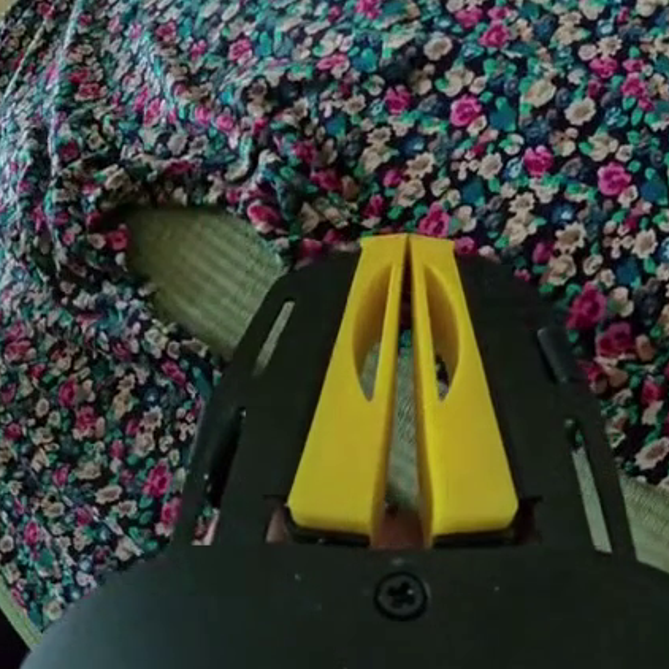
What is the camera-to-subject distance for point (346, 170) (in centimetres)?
15.6

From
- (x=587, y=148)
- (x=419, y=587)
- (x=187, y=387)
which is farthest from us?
(x=187, y=387)

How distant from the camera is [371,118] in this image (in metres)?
0.15

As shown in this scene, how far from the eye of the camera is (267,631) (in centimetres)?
4.8

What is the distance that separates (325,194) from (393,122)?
0.04 metres

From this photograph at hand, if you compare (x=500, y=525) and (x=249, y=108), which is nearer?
(x=500, y=525)

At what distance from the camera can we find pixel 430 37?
0.488 ft

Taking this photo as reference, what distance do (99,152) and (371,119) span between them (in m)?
0.14

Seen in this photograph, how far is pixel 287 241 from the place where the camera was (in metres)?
0.16

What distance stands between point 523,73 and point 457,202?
59mm

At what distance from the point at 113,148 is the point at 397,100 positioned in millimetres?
144

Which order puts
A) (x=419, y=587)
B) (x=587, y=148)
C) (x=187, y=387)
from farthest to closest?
(x=187, y=387) > (x=587, y=148) > (x=419, y=587)

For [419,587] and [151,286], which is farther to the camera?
[151,286]

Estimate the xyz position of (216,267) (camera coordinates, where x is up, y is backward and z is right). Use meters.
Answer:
(0.026, -0.177, -0.048)

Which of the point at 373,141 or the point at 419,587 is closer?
the point at 419,587

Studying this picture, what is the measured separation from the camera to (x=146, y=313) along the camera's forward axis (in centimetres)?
18.7

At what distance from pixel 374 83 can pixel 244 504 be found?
15.3 cm

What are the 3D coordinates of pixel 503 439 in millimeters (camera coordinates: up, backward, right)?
(-18, -70, 27)

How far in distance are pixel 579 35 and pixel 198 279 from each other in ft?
0.60

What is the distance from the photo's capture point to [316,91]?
0.523ft

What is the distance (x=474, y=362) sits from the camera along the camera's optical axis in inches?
3.21

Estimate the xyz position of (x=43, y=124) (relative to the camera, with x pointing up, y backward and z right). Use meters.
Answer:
(0.111, -0.212, -0.173)

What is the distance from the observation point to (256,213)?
157mm
